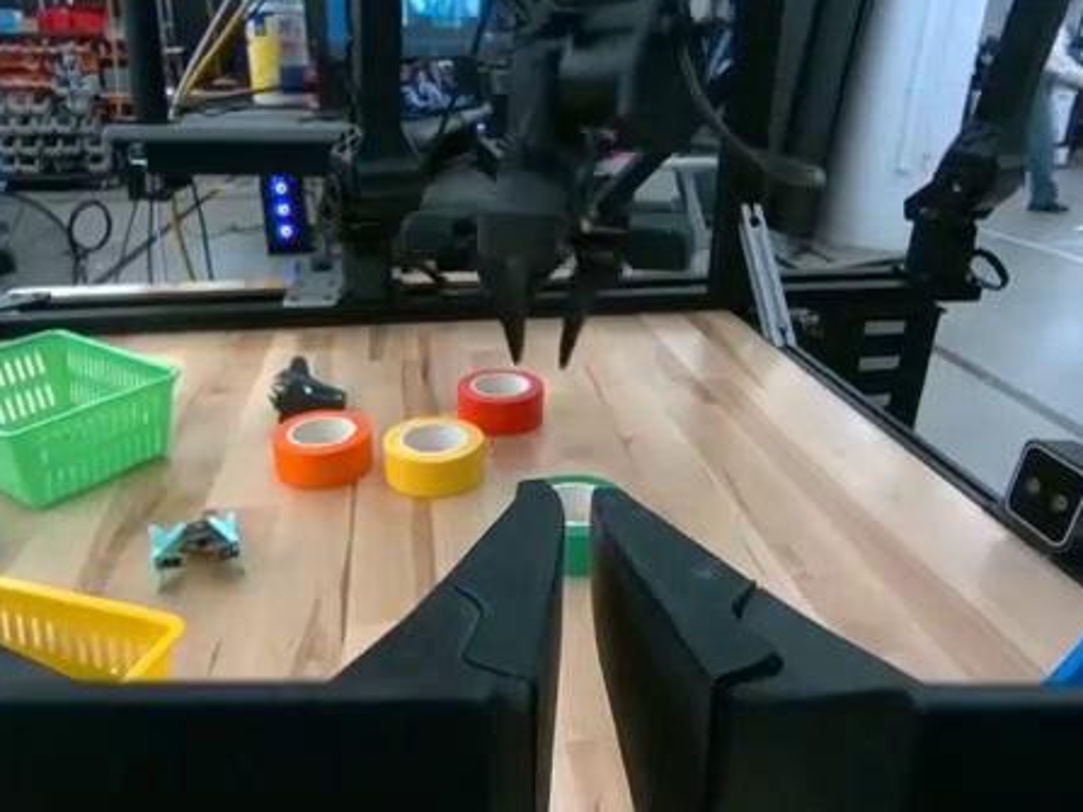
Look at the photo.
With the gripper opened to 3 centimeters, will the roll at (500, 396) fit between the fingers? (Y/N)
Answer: N.
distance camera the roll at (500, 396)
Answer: Close to 0.538 meters.
